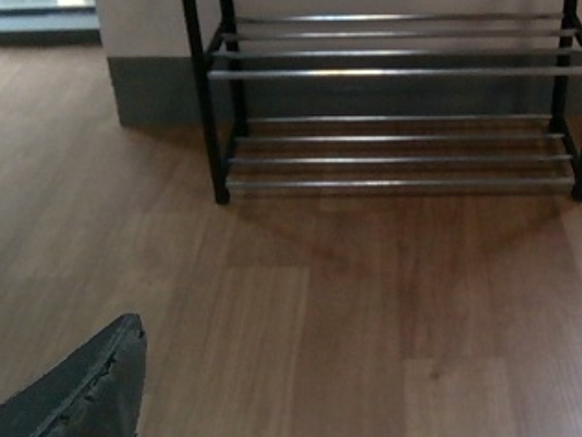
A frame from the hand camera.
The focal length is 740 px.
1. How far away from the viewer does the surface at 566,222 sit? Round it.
95cm
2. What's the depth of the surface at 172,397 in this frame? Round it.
77cm
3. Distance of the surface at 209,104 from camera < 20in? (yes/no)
no
